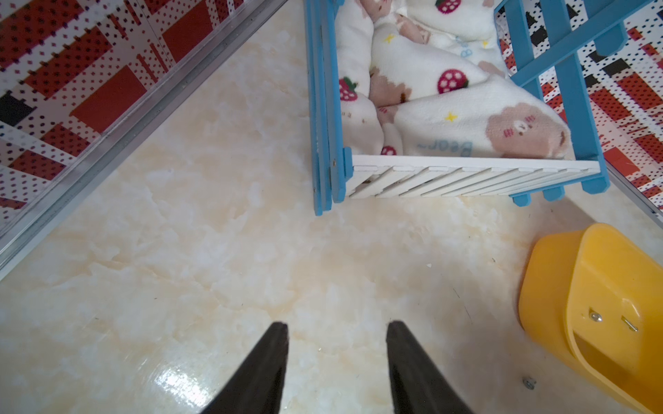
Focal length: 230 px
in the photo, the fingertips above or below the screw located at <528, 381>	above
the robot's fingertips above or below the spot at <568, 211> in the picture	below
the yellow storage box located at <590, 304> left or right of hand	right
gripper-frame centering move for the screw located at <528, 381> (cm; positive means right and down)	(24.3, 23.0)
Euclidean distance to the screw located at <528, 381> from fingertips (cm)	35.0
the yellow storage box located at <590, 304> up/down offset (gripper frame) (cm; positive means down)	18.5
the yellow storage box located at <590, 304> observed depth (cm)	33.6
